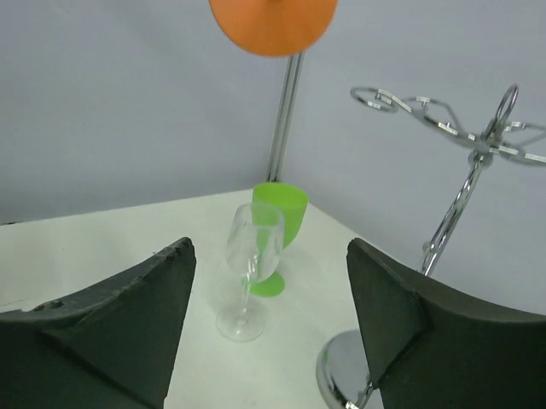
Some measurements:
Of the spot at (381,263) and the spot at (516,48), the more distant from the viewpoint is the spot at (516,48).
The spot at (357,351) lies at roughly 0.445 metres from the camera.
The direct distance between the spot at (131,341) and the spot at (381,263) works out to 0.078 metres.
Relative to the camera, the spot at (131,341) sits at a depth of 0.085 metres.
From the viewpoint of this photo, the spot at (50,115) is 0.608 metres away.
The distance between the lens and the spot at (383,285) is 0.103 metres.
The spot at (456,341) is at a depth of 0.062 metres.
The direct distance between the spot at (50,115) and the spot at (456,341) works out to 0.732 metres.
